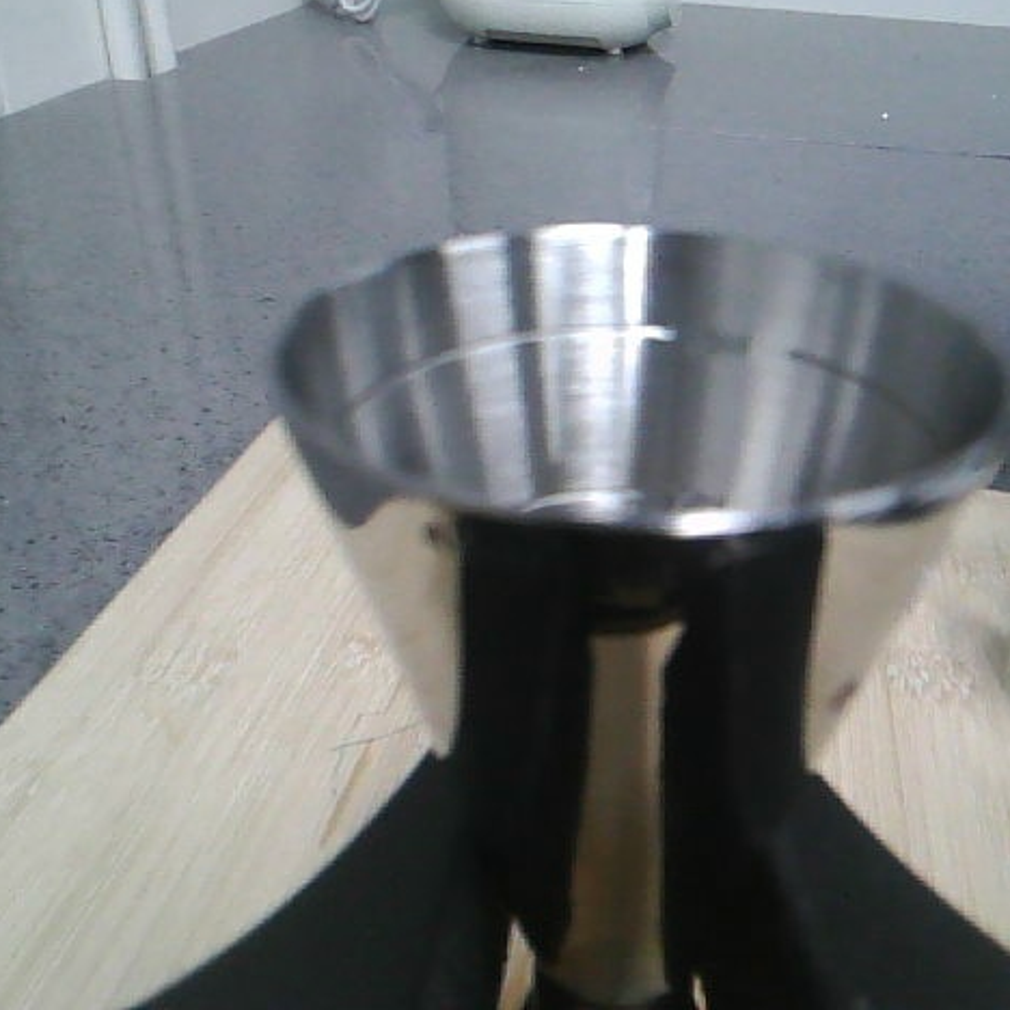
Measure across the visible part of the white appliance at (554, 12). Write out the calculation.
Physical size ≈ 20.0 cm
Opposite edges: (449, 12), (678, 12)
Apparent size = 678 - 449 = 229 px
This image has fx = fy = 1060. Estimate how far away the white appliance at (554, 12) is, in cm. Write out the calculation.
Depth = focal length · physical size / apparent size = 1060 · 20.0 / 229 = 92.6 cm
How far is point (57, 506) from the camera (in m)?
0.31
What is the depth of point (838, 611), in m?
0.07
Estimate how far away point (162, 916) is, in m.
0.18
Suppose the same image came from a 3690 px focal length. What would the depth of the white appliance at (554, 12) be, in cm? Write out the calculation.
Depth = focal length · physical size / apparent size = 3690 · 20.0 / 229 = 322.3 cm
